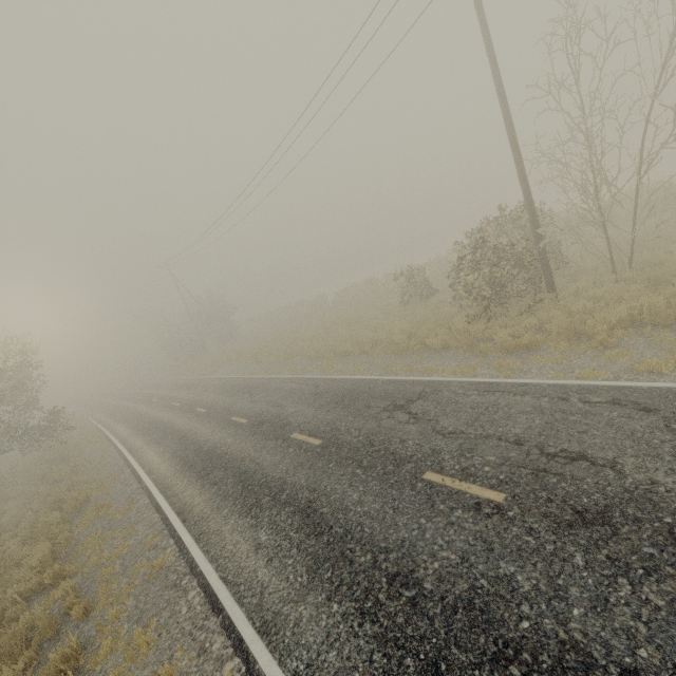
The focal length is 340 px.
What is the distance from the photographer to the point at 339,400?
11320 millimetres

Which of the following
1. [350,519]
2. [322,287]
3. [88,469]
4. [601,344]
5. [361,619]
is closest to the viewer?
[361,619]

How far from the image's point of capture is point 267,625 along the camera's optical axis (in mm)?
4984

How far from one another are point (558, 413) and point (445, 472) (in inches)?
98.5

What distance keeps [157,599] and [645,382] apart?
10.3 metres

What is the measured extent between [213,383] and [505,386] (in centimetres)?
1915

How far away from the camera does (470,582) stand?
4.27 meters

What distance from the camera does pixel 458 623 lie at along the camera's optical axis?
3.93 meters

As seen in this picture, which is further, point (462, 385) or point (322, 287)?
point (322, 287)

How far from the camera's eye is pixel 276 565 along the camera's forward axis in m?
5.92

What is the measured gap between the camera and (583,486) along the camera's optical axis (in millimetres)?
4832

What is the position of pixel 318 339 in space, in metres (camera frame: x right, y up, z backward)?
(-1.29, -0.10, -22.36)

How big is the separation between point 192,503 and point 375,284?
2169cm

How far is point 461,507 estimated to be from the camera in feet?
17.6

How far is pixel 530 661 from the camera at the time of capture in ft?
11.1

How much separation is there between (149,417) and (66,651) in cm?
1661

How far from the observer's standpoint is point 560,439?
582 centimetres

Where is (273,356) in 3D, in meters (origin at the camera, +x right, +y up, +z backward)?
(-4.25, -1.21, -22.11)

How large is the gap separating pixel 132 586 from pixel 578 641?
826cm

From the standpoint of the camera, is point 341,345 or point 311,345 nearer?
point 341,345

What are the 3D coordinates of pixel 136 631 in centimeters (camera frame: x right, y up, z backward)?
(-353, -514, -593)

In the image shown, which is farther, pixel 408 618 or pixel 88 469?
pixel 88 469

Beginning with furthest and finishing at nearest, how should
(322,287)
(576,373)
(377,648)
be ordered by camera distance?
(322,287)
(576,373)
(377,648)
